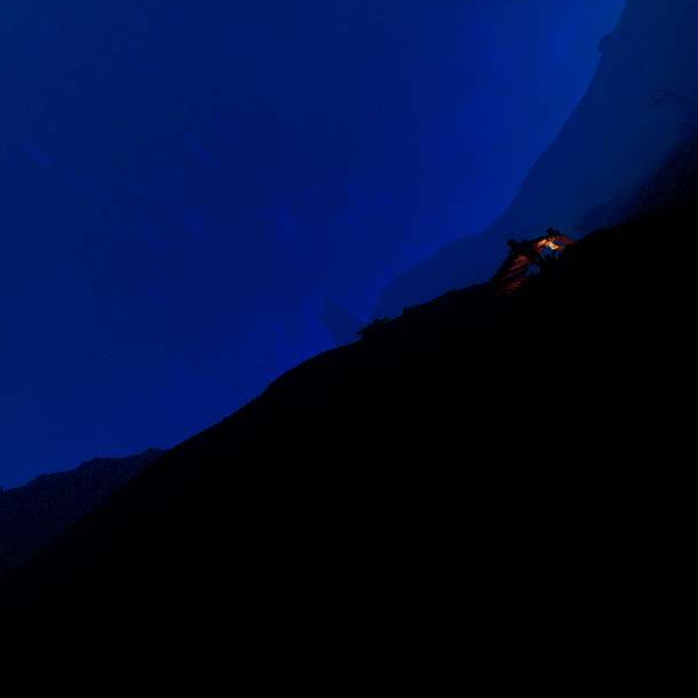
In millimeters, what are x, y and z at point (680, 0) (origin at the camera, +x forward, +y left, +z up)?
(56242, -51038, 53611)

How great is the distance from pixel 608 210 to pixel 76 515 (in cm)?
6962

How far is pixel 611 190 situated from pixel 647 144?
24.4 feet

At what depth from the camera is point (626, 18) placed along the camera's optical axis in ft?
236

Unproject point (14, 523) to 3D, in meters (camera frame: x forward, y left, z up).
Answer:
(23.33, 21.52, -11.23)

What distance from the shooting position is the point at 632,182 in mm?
53634

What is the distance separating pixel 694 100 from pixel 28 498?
86.8 meters

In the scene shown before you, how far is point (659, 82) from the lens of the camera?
197 feet

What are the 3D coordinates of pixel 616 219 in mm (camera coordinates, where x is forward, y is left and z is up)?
(38572, -28348, 13647)

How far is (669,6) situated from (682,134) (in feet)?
114

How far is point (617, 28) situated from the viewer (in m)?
74.8

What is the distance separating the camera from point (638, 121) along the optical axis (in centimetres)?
6731

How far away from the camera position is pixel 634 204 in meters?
32.9

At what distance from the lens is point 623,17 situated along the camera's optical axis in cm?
7401

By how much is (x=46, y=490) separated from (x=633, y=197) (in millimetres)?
60275

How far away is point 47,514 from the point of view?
24.1 meters

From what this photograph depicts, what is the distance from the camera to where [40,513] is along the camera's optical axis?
953 inches
